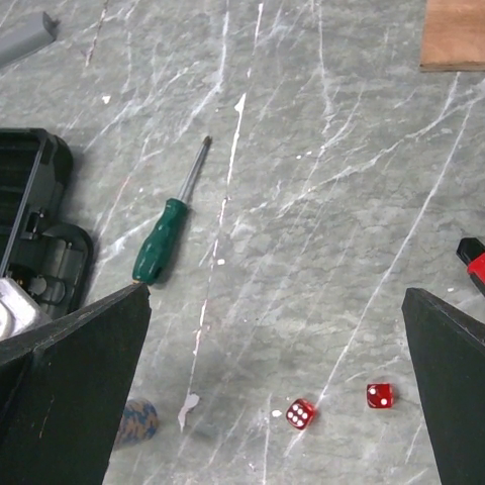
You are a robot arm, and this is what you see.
Question: Advance the TCP 3cm along its approach direction: would it remain short of the red die at [379, 391]? Return JSON.
Answer: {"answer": true}

Question: how far is the green-handled screwdriver at [159, 245] in front of gripper along the direction its pointing
Give it in centimetres. Return JSON.
Answer: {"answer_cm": 18}

Question: Estimate the left/right move needed to align the gripper with the green-handled screwdriver at [159, 245]. Give it in centimetres. Return JSON. Positive means right.
Answer: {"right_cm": -12}

